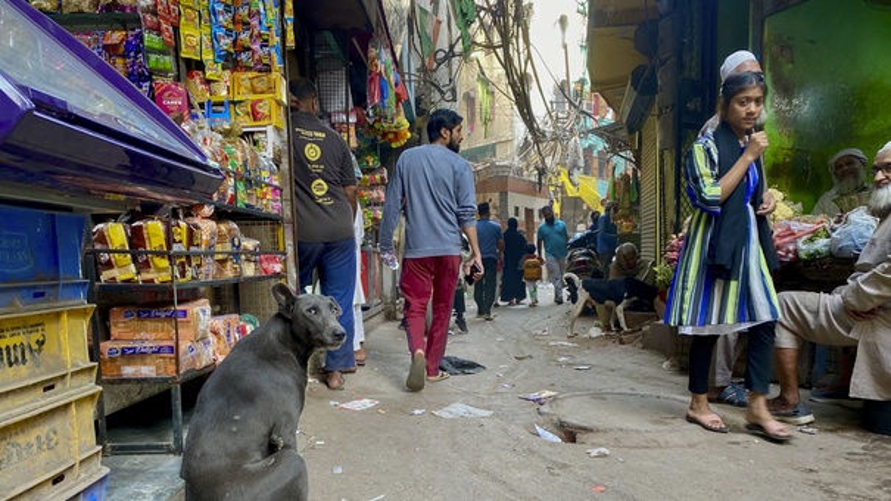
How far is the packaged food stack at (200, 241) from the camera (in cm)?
301.4
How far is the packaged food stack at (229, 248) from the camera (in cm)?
331.2
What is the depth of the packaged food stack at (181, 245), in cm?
279.1
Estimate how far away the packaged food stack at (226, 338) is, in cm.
328.7
